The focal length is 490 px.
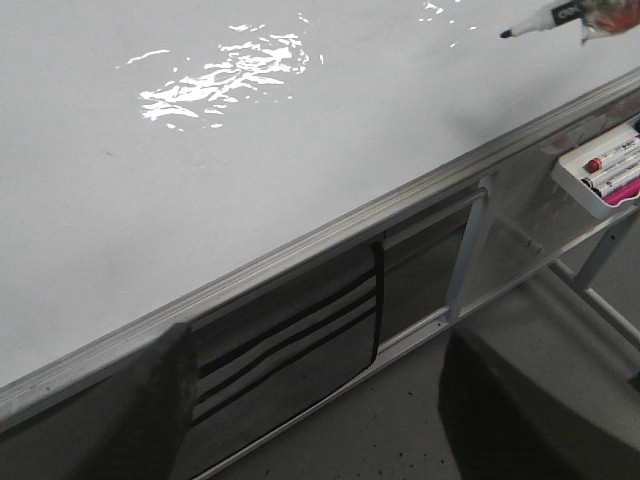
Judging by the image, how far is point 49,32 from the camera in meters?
0.275

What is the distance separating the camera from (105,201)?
30.0 cm

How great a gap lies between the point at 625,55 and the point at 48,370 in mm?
515

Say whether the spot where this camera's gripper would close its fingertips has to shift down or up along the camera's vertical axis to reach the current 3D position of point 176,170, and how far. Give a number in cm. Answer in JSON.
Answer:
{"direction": "up", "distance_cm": 6.4}

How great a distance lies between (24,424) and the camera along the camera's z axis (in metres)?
0.314

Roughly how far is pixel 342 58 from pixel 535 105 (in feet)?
0.589

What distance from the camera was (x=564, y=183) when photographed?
1.886 feet

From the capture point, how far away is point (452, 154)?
0.392 metres

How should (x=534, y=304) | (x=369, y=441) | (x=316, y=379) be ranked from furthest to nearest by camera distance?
(x=534, y=304) → (x=369, y=441) → (x=316, y=379)

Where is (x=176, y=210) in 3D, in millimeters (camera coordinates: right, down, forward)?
(-92, -6, 317)

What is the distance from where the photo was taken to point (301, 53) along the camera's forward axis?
1.084ft

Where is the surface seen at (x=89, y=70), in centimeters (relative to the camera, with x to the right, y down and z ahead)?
(-13.2, -8.5, 28.5)

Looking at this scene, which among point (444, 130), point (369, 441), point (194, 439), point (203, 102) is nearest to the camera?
point (203, 102)

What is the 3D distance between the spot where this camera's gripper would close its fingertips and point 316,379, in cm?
52.1

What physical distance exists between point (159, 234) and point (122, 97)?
0.086 m

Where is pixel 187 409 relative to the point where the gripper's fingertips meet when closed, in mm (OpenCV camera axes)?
(-28, 7, -10)

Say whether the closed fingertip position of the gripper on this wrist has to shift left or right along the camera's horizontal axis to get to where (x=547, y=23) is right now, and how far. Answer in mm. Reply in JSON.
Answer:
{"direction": "right", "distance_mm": 130}

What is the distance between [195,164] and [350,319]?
0.956 ft

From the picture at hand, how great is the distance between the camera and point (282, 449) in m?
1.051

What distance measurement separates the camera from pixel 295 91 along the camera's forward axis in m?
0.333

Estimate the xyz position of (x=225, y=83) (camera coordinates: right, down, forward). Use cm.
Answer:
(-6.1, -8.7, 31.5)

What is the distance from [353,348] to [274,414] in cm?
12.9

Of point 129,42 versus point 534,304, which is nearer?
point 129,42

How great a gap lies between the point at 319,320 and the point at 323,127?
230mm

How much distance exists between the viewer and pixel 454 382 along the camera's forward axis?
0.343 feet

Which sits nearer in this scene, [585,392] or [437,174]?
[437,174]

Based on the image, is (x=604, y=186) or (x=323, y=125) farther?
(x=604, y=186)
